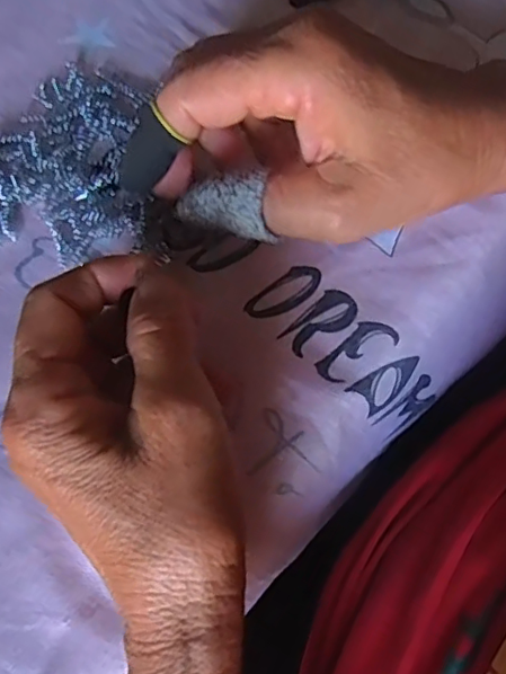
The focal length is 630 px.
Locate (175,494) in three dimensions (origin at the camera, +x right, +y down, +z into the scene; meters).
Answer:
(-0.023, 0.046, 0.181)

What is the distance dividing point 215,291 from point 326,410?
0.071m

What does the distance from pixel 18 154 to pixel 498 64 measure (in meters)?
0.208

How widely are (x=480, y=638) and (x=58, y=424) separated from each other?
6.15 inches

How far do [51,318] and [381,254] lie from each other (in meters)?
0.146

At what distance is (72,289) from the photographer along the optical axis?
21.8 cm

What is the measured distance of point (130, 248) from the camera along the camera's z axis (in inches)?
11.27

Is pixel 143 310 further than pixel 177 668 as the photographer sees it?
Yes

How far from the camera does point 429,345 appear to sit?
27.5 cm

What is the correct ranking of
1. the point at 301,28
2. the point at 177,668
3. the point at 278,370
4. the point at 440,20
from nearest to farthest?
the point at 177,668, the point at 301,28, the point at 278,370, the point at 440,20

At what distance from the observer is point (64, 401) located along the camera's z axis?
19.5 cm

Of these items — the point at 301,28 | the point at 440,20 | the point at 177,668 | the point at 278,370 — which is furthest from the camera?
the point at 440,20

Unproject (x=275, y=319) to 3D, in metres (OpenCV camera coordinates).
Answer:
(0.010, -0.007, 0.274)

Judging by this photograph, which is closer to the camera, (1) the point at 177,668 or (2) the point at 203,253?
(1) the point at 177,668

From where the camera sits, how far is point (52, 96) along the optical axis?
30.8 cm

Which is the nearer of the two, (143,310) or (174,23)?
(143,310)

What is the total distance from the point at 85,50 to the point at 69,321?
172 mm

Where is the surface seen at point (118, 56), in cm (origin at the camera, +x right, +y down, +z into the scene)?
(-6.4, -13.3, 31.7)

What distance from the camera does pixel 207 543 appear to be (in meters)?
0.180

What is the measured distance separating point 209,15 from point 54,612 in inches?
11.13

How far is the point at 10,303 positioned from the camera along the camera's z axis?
28.1 centimetres

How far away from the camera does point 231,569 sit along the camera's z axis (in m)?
0.187

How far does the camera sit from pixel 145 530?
0.180 metres
